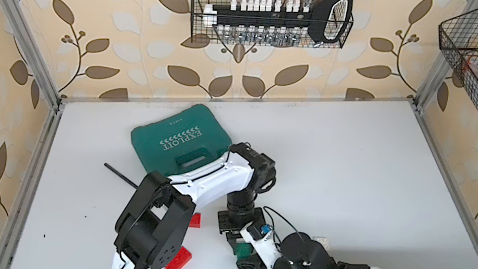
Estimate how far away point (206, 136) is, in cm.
108.7
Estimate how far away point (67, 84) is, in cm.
123.4
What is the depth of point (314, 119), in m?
1.184
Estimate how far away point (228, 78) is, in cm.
120.0
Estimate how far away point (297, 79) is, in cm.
120.4
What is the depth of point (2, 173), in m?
1.002
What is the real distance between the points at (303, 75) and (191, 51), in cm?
35.9
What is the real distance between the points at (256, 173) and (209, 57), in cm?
52.9
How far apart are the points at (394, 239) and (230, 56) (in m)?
0.657
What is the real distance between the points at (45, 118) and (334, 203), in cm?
92.7
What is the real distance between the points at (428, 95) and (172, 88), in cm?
81.0
